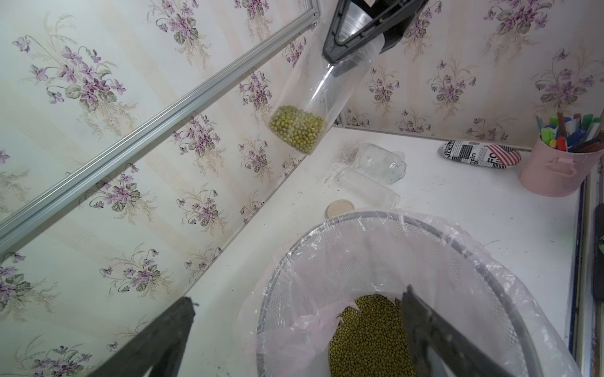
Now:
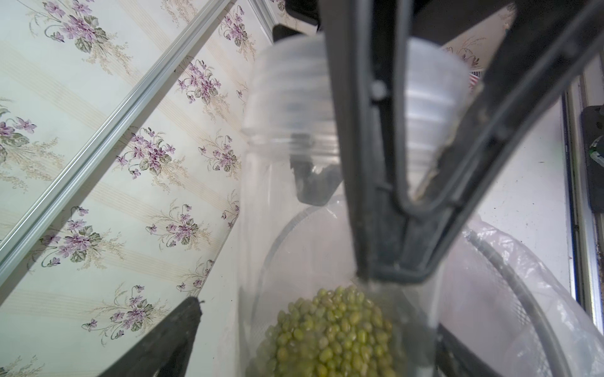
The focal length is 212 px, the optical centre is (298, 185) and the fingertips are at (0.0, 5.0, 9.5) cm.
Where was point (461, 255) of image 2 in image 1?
[467, 280]
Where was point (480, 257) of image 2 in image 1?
[485, 286]
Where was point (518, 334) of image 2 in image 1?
[507, 350]
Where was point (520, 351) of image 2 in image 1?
[507, 361]
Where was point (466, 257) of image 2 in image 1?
[472, 283]
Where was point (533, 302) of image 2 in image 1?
[523, 325]
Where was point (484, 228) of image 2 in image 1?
[492, 262]
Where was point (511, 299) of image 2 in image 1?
[505, 324]
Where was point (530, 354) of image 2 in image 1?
[514, 364]
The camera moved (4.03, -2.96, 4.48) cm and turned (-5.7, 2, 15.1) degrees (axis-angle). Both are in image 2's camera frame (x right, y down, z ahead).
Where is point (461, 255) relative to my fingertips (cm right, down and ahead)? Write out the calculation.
Same point in image 1: (467, 280)
Lens distortion: small
With the camera's turn undone = (467, 280) rotated by (5.7, -2, -15.1) degrees = (466, 211)
Shift in y = 211 - 255 = -44 px
Pixels from centre = 211 - 185 = 26 px
Depth = (focal length * move down - pixels from centre * move ahead) / shift = (212 * (-2.96) - 26 * 4.48) / (-44) = (-627.52 - 116.48) / (-44) = -744 / (-44) = 16.9 cm
Right of the camera ≈ 13.0 cm
Down from the camera ≈ 5.2 cm
Offset = (right, down, depth) - fingertips = (13.0, 5.2, 16.9) - (0.0, 5.0, 9.5) = (13.0, 0.2, 7.4) cm
Between the fingers? no
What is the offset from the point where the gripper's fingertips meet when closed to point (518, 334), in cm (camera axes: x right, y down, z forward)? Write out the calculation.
Same point in image 1: (507, 350)
Lens distortion: small
With the camera's turn undone = (507, 350) rotated by (5.7, -2, -15.1) degrees = (512, 262)
Shift in y = 262 - 334 = -72 px
Pixels from centre = 262 - 185 = 77 px
Depth = (focal length * move down - pixels from centre * move ahead) / shift = (212 * (-2.96) - 77 * 4.48) / (-72) = (-627.52 - 344.96) / (-72) = -972.48 / (-72) = 13.5 cm
Right of the camera ≈ 14.0 cm
Down from the camera ≈ 8.9 cm
Offset = (right, down, depth) - fingertips = (14.0, 8.9, 13.5) - (0.0, 5.0, 9.5) = (14.0, 3.9, 4.0) cm
Between the fingers? no
